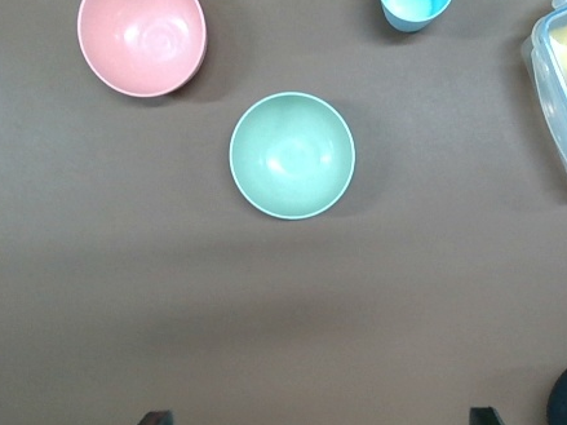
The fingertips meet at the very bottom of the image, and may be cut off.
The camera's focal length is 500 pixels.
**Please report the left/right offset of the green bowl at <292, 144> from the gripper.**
2.3 in to the left or so.

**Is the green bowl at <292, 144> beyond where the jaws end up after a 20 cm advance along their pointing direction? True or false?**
true

